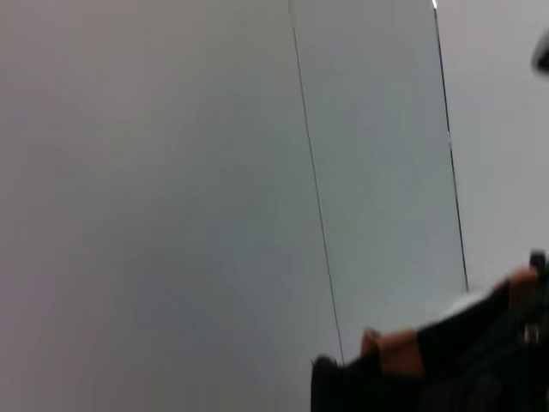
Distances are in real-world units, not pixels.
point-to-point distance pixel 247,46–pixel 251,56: 0.4 inches.
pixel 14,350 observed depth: 13.1 inches.
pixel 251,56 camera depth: 19.8 inches.
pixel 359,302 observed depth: 25.1 inches.
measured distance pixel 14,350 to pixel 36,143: 5.2 inches.
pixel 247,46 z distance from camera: 19.7 inches.
